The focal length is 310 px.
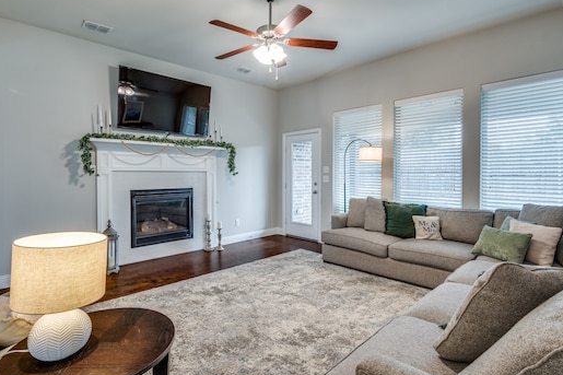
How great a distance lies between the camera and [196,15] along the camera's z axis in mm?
3285

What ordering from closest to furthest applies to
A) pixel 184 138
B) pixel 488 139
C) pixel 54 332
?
pixel 54 332
pixel 488 139
pixel 184 138

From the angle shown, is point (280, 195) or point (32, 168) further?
point (280, 195)

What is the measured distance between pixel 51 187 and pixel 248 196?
10.6 ft

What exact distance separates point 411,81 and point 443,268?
8.80 ft

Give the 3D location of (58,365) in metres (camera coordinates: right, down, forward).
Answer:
(-0.84, 0.67, 1.09)

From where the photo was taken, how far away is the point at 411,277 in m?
3.61

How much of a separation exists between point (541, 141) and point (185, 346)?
4238mm

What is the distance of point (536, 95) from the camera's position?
3717mm

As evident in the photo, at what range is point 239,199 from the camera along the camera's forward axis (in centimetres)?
577

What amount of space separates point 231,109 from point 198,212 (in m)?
1.98

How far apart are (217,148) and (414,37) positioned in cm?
327

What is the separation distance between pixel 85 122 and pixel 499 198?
533 cm

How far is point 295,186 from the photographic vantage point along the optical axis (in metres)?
6.18

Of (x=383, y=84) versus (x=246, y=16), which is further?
(x=383, y=84)

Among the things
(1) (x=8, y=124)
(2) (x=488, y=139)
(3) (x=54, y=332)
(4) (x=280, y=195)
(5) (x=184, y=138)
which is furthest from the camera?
(4) (x=280, y=195)

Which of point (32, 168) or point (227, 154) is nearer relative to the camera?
point (32, 168)

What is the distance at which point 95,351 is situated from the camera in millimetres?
1196

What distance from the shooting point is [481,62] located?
4.03 m

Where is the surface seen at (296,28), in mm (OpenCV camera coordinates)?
(163, -1879, 3621)

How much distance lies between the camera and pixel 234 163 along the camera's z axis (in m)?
5.57

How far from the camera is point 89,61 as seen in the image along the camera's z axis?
3.84 metres

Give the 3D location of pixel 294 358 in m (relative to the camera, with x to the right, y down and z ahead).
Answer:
(0.08, 1.18, 2.15)
